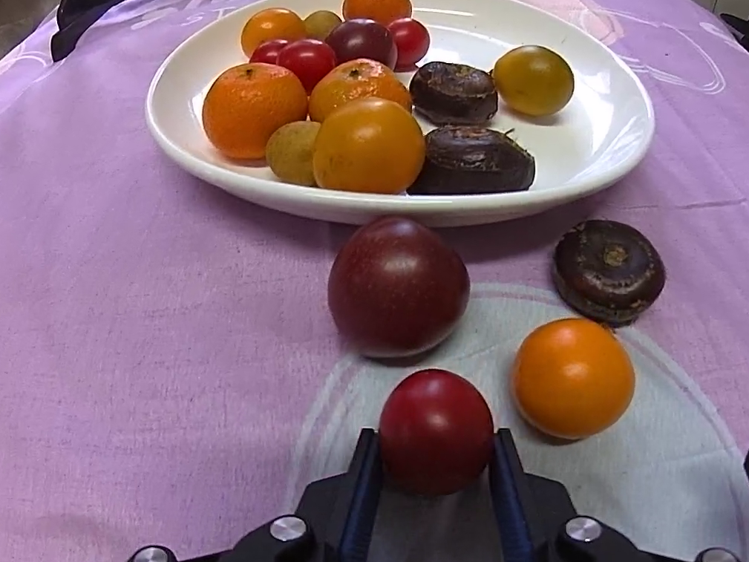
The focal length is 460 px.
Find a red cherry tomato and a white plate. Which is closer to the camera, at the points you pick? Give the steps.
Red cherry tomato: pixel (433, 424), depth ≈ 10.5 cm
White plate: pixel (603, 132), depth ≈ 20.5 cm
Depths: 10.5 < 20.5
Closer to the camera: red cherry tomato
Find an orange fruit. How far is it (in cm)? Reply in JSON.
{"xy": [252, 102], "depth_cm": 15.0}
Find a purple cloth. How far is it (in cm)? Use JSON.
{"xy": [96, 356], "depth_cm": 13.0}
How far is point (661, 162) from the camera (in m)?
0.222
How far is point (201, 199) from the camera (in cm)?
17.0
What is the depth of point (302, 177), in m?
0.153
